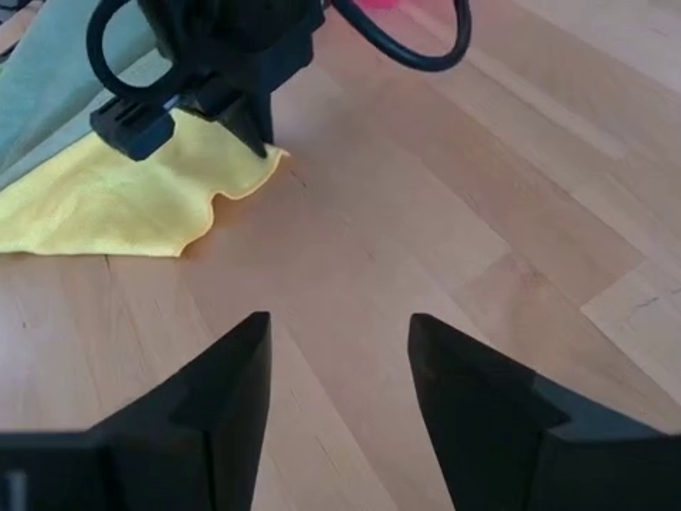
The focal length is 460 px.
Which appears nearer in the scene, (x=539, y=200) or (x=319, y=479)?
(x=319, y=479)

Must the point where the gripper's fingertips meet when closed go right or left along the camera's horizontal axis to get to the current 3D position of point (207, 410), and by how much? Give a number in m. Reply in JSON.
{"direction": "left", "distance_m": 0.020}

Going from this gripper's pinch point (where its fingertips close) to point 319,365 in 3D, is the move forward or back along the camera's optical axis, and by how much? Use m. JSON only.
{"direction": "forward", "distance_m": 0.173}

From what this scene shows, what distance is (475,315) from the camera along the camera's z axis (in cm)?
27.1

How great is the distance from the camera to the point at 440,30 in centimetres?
37.1

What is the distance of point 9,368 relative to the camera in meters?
0.345

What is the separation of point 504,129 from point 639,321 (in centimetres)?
14.5

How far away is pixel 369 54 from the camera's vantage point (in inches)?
14.98

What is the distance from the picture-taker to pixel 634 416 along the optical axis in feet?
0.759

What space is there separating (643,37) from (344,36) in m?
0.218

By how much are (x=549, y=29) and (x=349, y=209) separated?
0.197 meters

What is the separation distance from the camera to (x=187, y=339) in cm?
31.4

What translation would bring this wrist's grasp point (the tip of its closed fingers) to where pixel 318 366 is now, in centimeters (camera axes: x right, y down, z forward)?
(-1.6, 5.0, 17.3)

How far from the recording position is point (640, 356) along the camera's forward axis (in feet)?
0.792

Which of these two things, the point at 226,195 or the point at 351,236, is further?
the point at 226,195

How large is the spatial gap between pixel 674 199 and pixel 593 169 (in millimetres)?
44

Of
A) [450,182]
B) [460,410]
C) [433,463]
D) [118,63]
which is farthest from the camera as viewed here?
[118,63]

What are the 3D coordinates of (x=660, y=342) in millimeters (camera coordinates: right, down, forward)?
(160, 44, 242)

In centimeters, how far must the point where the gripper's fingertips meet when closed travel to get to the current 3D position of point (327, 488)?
18.0

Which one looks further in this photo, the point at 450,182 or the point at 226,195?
the point at 226,195

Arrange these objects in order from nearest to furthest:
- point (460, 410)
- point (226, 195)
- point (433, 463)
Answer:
point (460, 410) → point (433, 463) → point (226, 195)

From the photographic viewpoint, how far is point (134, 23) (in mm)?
421

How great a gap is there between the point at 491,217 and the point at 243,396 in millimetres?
252

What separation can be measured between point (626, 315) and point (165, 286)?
29.5 centimetres

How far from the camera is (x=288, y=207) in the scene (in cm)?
33.8

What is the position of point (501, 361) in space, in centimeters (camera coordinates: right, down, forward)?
(2.7, 1.8, 8.0)

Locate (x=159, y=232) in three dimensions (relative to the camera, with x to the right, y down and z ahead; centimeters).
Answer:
(-14.4, -1.9, 35.5)
